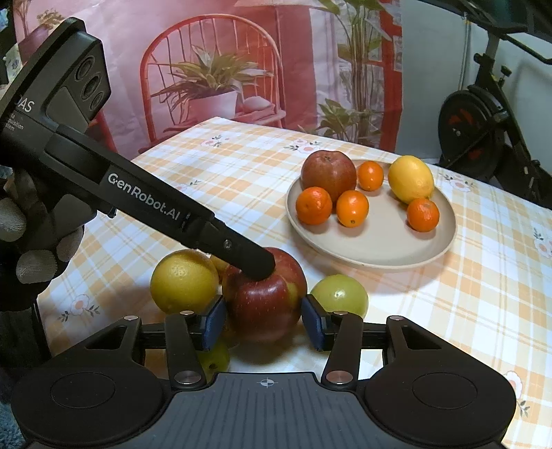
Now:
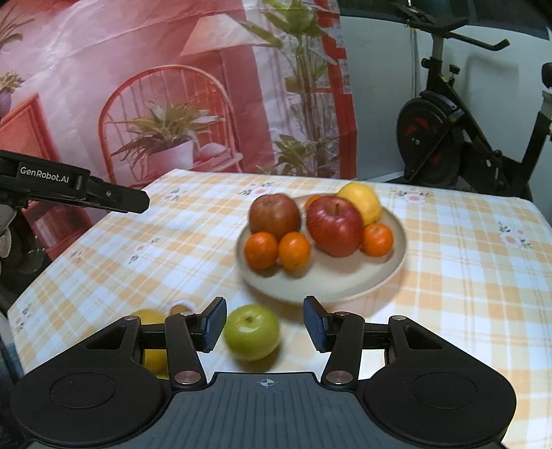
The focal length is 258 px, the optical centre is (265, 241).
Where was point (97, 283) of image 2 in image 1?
[127, 221]
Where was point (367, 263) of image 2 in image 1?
[414, 236]
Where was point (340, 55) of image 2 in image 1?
[395, 32]
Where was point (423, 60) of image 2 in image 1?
[476, 55]
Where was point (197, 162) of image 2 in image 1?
[239, 113]
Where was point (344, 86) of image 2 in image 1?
[395, 63]
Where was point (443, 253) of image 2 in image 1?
[484, 244]
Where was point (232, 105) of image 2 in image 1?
[282, 62]
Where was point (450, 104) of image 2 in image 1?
[496, 103]
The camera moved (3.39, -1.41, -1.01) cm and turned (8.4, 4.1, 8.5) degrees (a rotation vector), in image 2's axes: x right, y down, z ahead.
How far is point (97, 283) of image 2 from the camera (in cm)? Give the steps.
In image 1: (127, 221)
Lens distortion: too large to triangulate
Depth ~ 33.2 cm
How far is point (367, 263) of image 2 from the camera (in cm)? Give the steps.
In image 1: (414, 236)
Lens distortion: too large to triangulate
Depth ~ 26.4 cm
